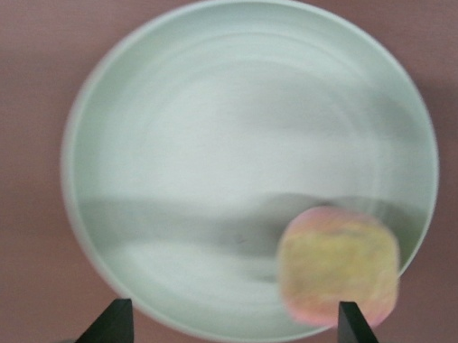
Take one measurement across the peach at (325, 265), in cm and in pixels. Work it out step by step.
True span ≈ 6.8 cm
Edges: (278, 265), (397, 267)
Apparent span = sqrt((397 - 278)^2 + (267 - 265)^2) = 119 px
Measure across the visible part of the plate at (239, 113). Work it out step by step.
True span ≈ 22.6 cm
Edges: (101, 274), (393, 59)
Apparent span = sqrt((393 - 101)^2 + (274 - 59)^2) = 363 px
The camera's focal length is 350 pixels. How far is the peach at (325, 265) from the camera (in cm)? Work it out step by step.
Depth = focal length * true span / apparent span = 350 * 6.8 / 119 = 20.0 cm
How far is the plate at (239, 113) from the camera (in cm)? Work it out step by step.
Depth = focal length * true span / apparent span = 350 * 22.6 / 363 = 21.8 cm
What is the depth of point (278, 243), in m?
0.248
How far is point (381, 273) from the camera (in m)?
0.192
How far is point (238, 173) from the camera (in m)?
0.232
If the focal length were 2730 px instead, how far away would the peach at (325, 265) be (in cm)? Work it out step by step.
Depth = focal length * true span / apparent span = 2730 * 6.8 / 119 = 156.0 cm
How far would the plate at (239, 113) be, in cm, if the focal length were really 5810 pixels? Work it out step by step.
Depth = focal length * true span / apparent span = 5810 * 22.6 / 363 = 361.7 cm
